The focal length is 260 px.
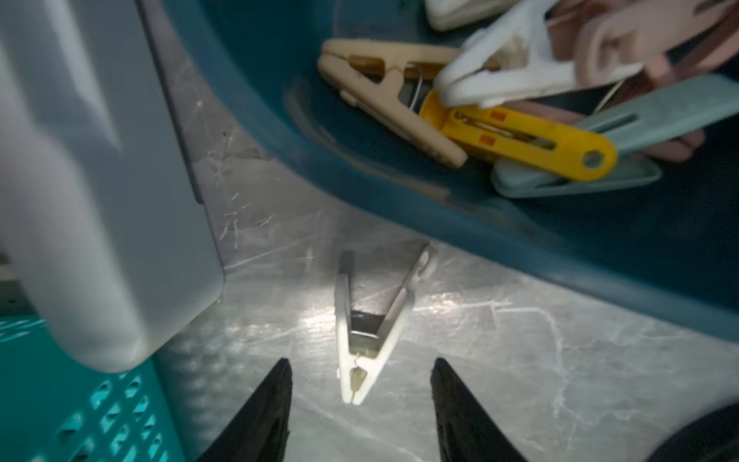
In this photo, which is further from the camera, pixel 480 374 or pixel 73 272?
pixel 480 374

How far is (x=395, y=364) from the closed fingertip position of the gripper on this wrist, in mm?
40

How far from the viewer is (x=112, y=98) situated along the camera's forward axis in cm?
8.2

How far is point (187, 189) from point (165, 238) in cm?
2.2

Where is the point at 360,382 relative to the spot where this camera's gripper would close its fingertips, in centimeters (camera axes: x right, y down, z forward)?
(-0.1, 2.0, 3.0)

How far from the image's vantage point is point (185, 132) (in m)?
0.107

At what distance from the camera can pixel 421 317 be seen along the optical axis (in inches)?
4.82

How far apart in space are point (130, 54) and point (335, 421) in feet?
0.574

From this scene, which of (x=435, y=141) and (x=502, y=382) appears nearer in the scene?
(x=435, y=141)

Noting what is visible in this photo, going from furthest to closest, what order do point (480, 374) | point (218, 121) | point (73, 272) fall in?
point (480, 374)
point (218, 121)
point (73, 272)

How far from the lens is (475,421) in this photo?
0.065 m

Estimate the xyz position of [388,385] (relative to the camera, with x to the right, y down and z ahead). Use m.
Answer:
(0.014, 0.076, 0.133)

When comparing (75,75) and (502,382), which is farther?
(502,382)

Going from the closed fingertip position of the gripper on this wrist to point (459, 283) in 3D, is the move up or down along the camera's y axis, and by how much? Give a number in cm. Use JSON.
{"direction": "up", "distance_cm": 2.6}

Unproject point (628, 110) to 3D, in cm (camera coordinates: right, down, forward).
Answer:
(7.7, -3.1, 7.4)

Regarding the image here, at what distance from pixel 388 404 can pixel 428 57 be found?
0.482ft

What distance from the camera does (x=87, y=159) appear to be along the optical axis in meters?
0.073

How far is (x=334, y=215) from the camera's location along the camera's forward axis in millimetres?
113

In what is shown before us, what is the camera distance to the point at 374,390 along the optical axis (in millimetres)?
134

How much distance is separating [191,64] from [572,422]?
0.235 m

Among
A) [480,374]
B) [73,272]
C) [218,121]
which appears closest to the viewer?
[73,272]

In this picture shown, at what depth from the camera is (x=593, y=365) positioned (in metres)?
0.125

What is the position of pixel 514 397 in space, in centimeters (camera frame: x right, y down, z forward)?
(7.7, 8.1, 13.1)

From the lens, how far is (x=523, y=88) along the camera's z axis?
0.071 metres

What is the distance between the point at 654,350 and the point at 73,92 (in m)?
0.243

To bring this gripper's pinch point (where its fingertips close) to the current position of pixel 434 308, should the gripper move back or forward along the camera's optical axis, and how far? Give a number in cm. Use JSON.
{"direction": "forward", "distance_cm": 2.6}

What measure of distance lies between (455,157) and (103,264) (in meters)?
0.112
